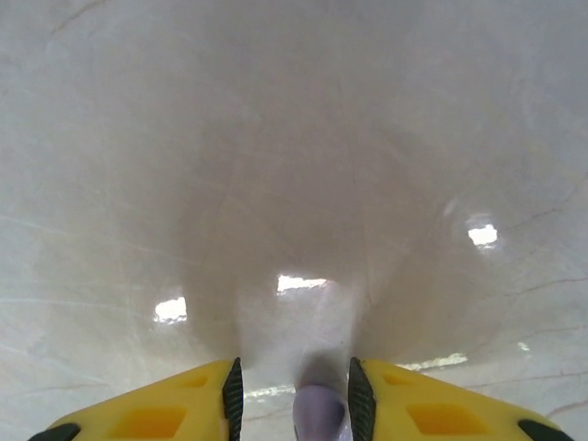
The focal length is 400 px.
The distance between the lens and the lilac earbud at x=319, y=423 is 9cm.
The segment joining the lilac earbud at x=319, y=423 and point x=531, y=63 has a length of 8cm.
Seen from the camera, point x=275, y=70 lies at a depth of 7cm.
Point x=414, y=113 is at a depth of 7cm.
